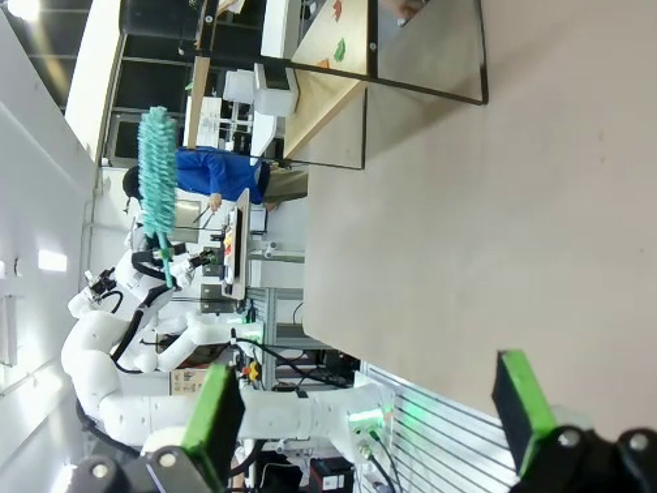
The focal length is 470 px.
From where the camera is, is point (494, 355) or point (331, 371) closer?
point (494, 355)

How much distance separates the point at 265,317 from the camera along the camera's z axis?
2467 millimetres

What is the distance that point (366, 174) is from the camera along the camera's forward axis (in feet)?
2.90

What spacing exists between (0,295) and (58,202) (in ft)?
4.95

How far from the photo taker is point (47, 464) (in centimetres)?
355.4

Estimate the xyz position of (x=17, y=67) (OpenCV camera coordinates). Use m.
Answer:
(-2.189, -1.236, 2.599)

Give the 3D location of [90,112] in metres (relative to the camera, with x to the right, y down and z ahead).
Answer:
(-2.773, -1.533, 4.805)

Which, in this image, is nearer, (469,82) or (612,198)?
(612,198)

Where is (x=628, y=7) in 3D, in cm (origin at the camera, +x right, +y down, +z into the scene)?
(26.1, -20.9, 31.1)

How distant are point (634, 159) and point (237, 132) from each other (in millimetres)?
4489

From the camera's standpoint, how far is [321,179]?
1166 millimetres

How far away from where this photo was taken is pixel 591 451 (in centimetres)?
9.3

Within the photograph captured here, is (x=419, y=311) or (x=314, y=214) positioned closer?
(x=419, y=311)

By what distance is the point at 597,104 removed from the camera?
0.36m

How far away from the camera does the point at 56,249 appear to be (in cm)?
412.2

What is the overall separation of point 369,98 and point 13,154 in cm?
313.1

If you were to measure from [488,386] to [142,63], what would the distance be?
17.991 ft

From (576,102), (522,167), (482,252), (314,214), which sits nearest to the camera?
(576,102)

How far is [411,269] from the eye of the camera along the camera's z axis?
0.70m

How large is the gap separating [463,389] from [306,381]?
2212mm

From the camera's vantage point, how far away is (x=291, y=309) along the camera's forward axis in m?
2.75

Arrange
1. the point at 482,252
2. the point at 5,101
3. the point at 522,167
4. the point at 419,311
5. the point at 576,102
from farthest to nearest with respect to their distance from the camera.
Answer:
1. the point at 5,101
2. the point at 419,311
3. the point at 482,252
4. the point at 522,167
5. the point at 576,102

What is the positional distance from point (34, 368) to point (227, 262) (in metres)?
2.40
